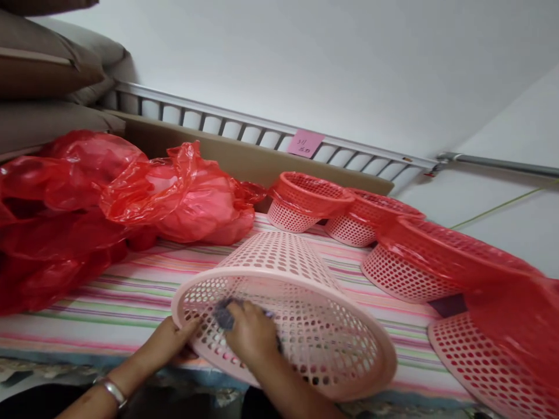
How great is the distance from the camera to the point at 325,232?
0.983 m

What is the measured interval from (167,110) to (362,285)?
1238mm

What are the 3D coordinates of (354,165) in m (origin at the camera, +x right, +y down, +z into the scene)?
(0.397, -0.324, 1.147)

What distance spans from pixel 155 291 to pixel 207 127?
922mm

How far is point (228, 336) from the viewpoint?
1.004 ft

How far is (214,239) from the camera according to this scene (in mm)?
533

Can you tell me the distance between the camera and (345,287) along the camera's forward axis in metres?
0.666

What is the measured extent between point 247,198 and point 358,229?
0.493m

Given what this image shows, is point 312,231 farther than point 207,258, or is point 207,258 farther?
point 312,231

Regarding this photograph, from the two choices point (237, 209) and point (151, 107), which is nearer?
point (237, 209)

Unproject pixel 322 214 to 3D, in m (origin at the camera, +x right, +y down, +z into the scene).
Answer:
(0.150, 0.022, 0.732)

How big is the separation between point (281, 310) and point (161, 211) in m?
0.405

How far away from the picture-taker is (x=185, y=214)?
35.2 cm

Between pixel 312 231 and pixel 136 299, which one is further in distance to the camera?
pixel 312 231

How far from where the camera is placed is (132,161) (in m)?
0.298

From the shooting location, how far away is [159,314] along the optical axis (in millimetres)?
311

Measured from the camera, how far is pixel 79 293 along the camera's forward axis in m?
0.274

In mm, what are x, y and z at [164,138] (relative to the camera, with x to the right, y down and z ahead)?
(-650, -545, 915)

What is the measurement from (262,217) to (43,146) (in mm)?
781

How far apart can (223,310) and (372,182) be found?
992 mm

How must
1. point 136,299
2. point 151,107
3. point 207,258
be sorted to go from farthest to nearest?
1. point 151,107
2. point 207,258
3. point 136,299

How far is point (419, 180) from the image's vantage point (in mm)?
1354

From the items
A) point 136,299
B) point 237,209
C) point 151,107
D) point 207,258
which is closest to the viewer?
point 136,299
